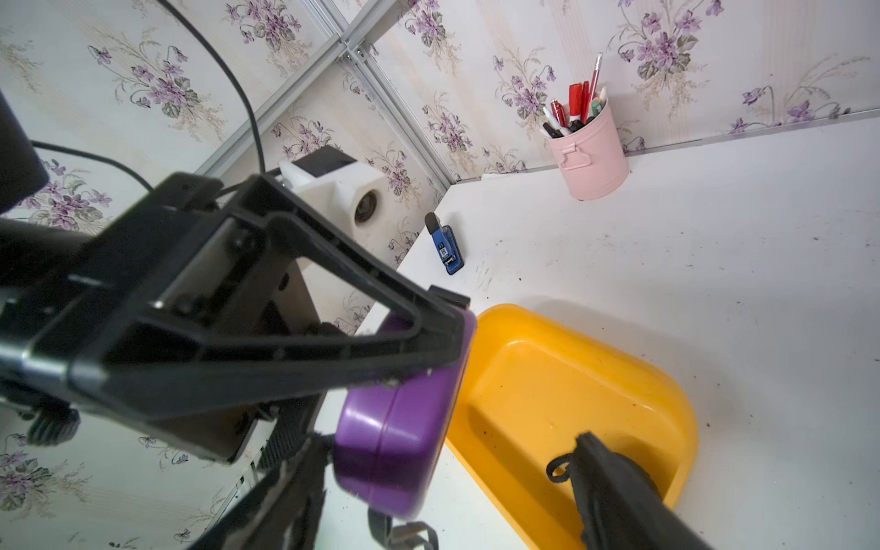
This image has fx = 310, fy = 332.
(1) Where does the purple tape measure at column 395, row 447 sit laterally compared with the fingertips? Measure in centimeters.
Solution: Left 1.4 centimeters.
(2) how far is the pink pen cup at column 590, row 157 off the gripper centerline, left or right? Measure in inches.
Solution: Right 8.1 inches.
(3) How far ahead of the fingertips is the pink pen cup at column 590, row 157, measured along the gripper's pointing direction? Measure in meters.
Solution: 0.399 meters.
